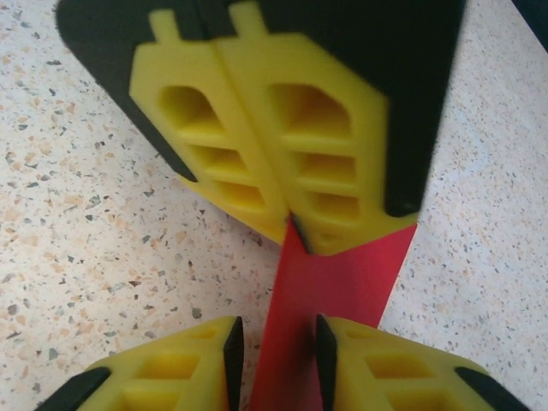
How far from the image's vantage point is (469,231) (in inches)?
8.07

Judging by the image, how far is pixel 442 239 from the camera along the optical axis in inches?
7.49

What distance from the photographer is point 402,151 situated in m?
0.047

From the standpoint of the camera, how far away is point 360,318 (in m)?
0.134

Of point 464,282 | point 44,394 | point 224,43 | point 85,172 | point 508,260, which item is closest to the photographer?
point 224,43

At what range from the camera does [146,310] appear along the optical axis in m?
0.108

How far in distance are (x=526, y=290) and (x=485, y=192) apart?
6.8cm

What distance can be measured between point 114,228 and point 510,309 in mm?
219

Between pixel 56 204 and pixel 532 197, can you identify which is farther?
pixel 532 197

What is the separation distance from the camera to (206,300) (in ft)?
0.387

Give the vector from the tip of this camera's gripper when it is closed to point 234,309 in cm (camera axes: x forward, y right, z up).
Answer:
(2.8, -1.6, -0.2)

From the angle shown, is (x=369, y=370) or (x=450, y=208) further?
(x=450, y=208)

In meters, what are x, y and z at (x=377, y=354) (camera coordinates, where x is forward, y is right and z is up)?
(0.070, 0.022, -0.031)

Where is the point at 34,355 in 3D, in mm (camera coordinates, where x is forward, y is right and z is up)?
(91, -66, -40)

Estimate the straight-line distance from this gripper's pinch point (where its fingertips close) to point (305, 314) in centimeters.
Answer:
0.9

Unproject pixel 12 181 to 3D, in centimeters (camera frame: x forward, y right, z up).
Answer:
(10.3, -8.2, 0.8)

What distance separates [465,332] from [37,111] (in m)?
0.213

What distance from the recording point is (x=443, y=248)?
0.615 feet

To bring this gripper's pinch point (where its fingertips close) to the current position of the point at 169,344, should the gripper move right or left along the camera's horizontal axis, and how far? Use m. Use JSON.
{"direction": "left", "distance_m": 0.025}

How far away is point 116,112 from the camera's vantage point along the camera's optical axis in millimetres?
126

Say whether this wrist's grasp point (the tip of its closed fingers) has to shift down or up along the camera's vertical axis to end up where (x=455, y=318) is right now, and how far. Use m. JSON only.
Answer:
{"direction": "down", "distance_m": 0.023}

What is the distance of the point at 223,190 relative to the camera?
76mm

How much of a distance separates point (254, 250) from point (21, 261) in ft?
0.247

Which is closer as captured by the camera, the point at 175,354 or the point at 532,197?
the point at 175,354

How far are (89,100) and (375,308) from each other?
0.465ft

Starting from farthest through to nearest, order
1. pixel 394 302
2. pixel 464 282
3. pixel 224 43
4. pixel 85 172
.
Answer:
1. pixel 464 282
2. pixel 394 302
3. pixel 85 172
4. pixel 224 43

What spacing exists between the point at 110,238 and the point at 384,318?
119 millimetres
